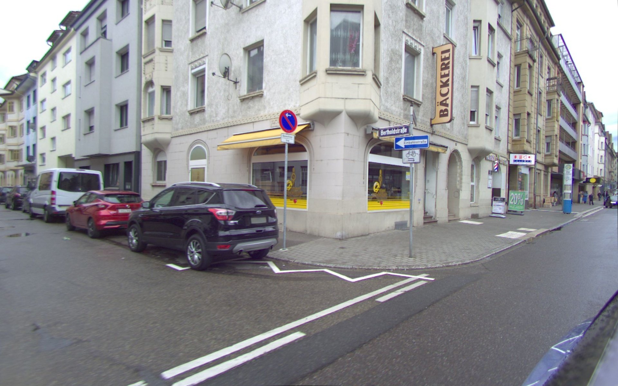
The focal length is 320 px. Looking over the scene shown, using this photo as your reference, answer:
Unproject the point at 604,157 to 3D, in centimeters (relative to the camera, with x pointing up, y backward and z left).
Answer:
(725, -7591, -7126)

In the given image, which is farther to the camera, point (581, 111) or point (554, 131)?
point (581, 111)

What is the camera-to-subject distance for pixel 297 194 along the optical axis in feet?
34.2

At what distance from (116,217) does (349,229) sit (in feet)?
23.5

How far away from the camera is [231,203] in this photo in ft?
20.1

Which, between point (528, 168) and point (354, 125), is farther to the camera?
point (528, 168)

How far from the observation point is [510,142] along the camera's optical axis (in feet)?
68.7

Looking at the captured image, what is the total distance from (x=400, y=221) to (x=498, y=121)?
13.2 m

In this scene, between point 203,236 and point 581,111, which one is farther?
point 581,111

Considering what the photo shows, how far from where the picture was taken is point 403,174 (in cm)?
1255

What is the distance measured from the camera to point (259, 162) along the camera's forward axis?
12250 millimetres

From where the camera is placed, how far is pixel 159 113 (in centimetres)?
1587

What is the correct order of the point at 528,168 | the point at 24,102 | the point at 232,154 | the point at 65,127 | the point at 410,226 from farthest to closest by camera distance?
the point at 24,102
the point at 65,127
the point at 528,168
the point at 232,154
the point at 410,226

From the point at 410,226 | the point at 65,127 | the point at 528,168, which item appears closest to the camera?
the point at 410,226

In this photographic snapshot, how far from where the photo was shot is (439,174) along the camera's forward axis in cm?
1356

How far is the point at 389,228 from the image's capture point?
1098 centimetres

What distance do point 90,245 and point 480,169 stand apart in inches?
696

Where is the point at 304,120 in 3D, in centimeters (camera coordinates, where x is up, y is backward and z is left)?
(211, -1020, 0)

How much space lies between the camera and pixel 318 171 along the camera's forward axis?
9.84m

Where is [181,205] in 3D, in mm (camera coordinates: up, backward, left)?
(-325, -6753, 2618)

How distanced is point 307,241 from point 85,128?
2128cm

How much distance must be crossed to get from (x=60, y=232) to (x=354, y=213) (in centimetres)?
997

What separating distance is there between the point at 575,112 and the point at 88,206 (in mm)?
53578
